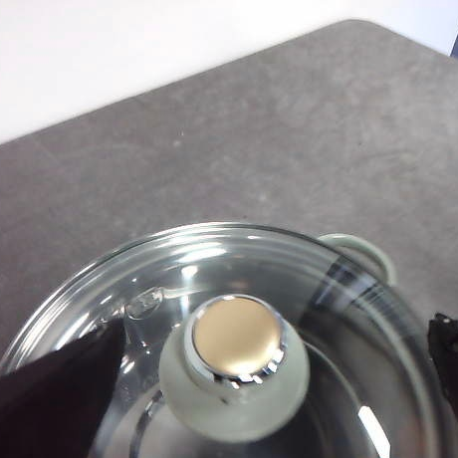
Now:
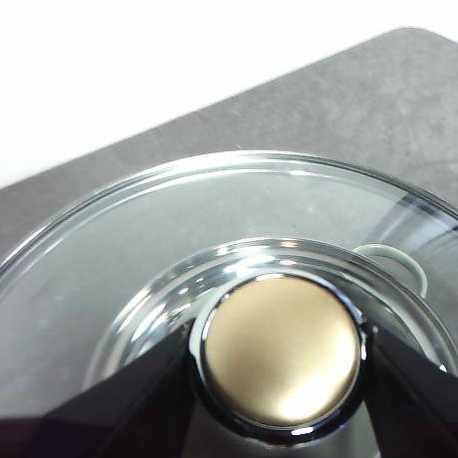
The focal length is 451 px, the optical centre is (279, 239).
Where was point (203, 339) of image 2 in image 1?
moved
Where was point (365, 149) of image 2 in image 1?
[317, 139]
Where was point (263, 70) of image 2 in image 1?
[207, 55]
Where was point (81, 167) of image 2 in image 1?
[1, 156]
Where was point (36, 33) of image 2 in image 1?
out of view
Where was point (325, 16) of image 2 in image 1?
[271, 1]
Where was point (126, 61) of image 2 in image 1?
[53, 37]
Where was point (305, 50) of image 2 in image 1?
[251, 36]
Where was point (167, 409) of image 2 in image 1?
on the gripper
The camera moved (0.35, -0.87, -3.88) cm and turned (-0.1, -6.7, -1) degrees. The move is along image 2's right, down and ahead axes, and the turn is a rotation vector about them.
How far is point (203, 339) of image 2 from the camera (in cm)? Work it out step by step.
In image 1: it moved, so can't triangulate
Depth by eye ≈ 10.7 cm
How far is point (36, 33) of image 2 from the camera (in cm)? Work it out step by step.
In image 1: out of view, so can't triangulate
Depth by eye ≈ 54.0 cm
